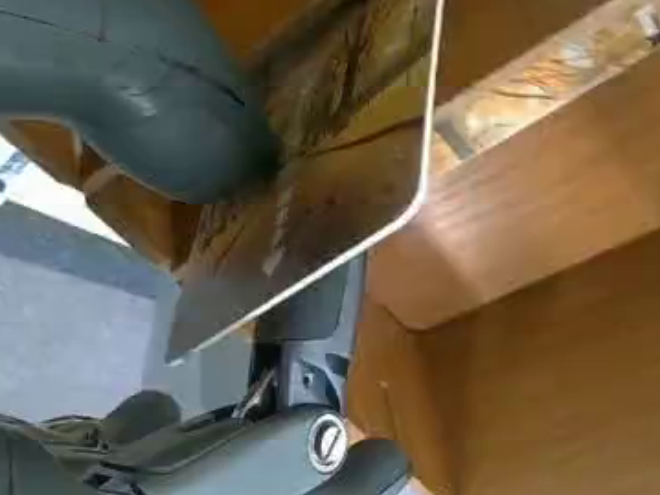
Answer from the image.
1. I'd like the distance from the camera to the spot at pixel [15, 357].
The spot at pixel [15, 357] sits about 205.7 cm away.
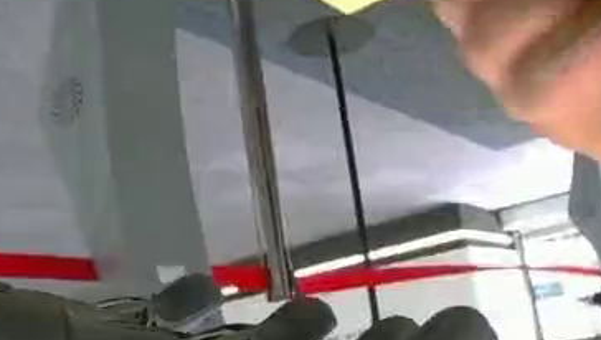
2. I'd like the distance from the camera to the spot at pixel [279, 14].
The spot at pixel [279, 14] sits about 220.9 cm away.
